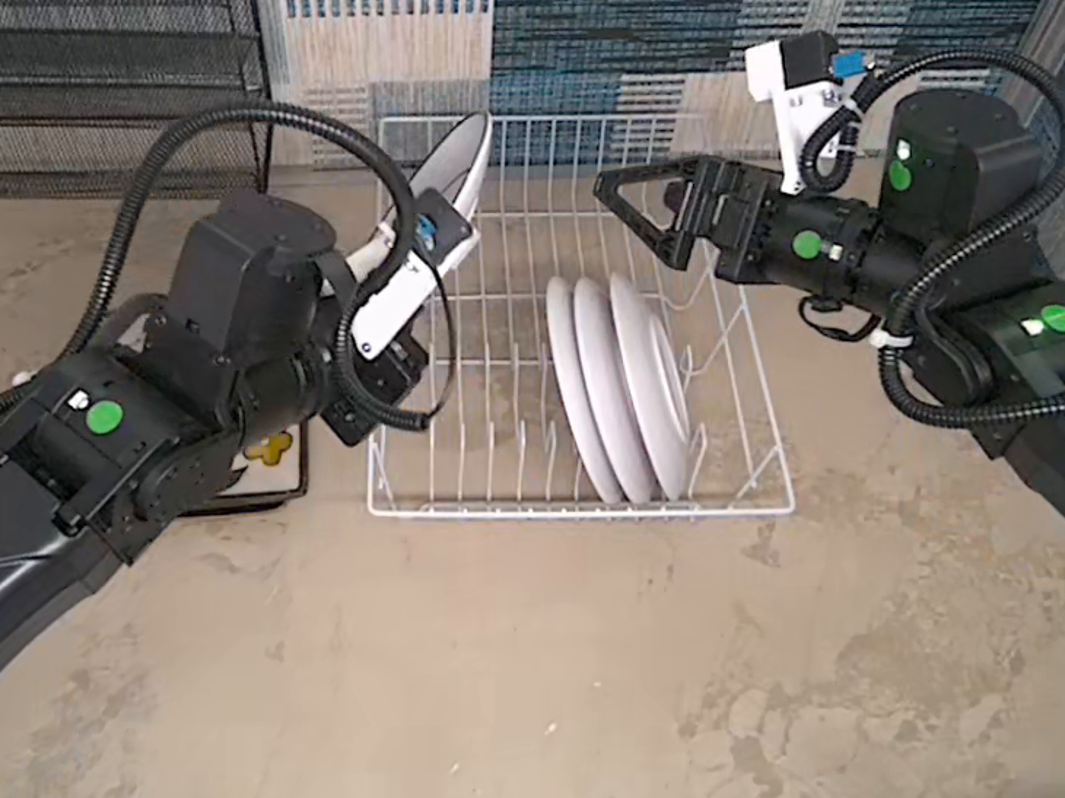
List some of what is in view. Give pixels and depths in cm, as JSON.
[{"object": "black mesh shelf rack", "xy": [44, 32], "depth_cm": 111.7}]
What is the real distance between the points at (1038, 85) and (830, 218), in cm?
12.1
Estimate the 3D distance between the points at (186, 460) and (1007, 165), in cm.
39.9
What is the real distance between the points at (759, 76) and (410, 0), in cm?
53.0
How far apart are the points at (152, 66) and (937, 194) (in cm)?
83.0
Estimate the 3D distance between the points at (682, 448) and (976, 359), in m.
0.389
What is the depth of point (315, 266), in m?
0.500
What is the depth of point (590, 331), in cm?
87.6
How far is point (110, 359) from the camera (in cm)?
51.9
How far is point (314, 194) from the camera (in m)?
1.215
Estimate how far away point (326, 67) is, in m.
1.160
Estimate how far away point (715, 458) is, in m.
1.007
